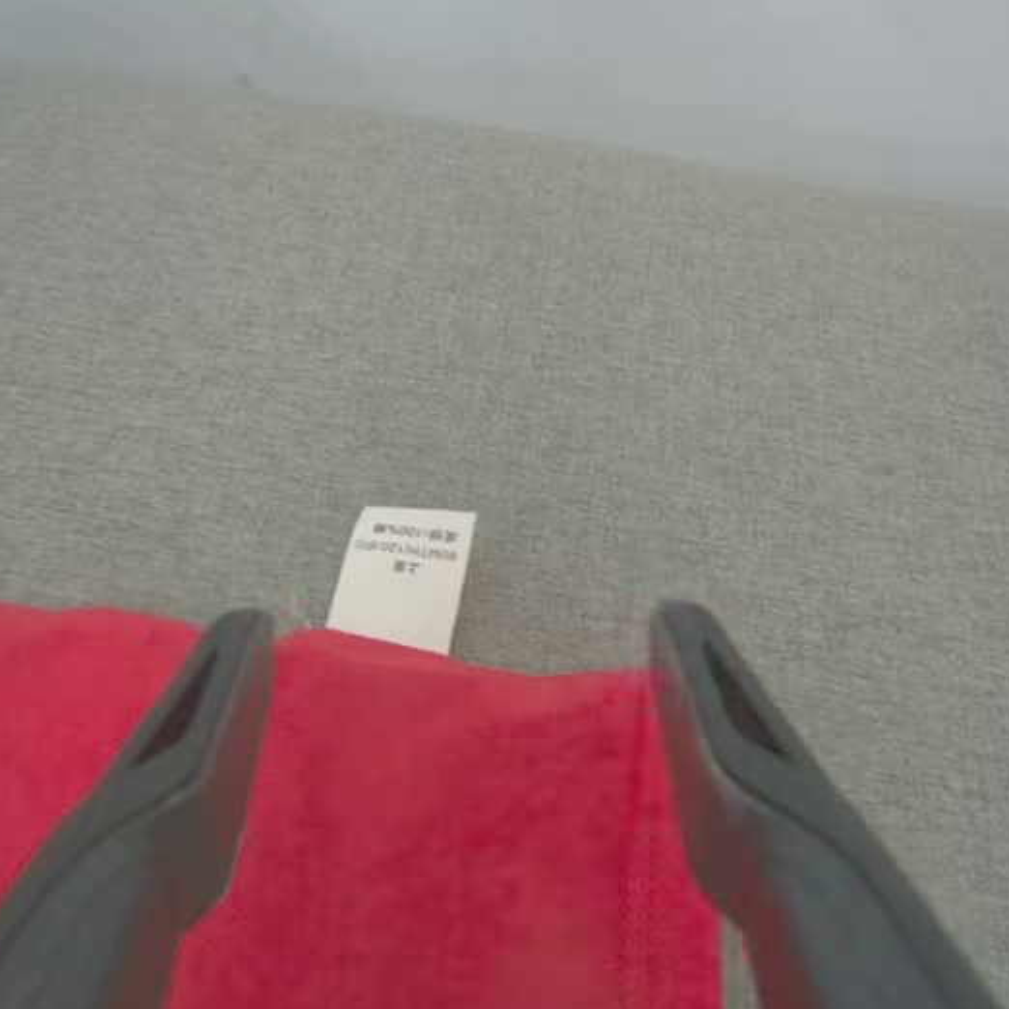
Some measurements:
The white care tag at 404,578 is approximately 3 cm in width.
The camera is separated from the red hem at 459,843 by 17 cm.
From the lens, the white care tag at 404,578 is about 20 cm away.
